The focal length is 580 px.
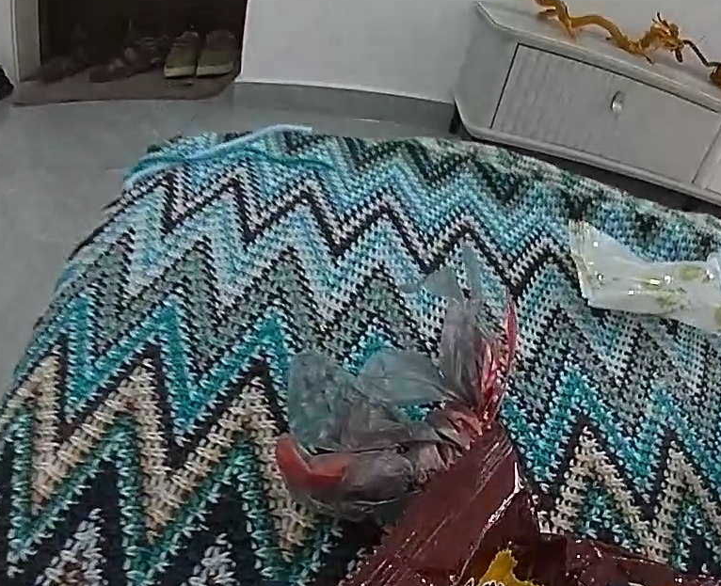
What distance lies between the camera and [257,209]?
28.5 centimetres

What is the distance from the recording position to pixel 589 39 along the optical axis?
1.267 meters

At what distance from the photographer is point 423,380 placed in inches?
6.67

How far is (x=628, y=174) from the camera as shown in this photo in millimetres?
1371

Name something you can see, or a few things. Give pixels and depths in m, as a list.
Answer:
- grey plastic bag (380,410): 0.164 m
- zigzag knitted cloth (153,374): 0.194 m

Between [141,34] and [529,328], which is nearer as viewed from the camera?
[529,328]

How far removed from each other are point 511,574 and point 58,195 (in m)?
1.345

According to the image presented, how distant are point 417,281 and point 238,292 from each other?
0.078 metres

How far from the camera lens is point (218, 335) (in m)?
0.214

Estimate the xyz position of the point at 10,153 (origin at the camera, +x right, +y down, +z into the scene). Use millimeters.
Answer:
(-971, -450, 1381)

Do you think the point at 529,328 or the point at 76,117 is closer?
the point at 529,328

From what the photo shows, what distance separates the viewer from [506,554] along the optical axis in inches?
5.66

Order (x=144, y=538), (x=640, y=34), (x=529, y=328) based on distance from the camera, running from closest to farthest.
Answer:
(x=144, y=538) < (x=529, y=328) < (x=640, y=34)

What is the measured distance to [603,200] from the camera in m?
0.349

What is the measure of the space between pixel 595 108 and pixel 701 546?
1290 mm

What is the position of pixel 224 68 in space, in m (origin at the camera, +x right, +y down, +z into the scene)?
(-0.442, -0.735, 1.726)

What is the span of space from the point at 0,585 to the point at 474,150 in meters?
0.345

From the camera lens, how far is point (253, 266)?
0.249 meters
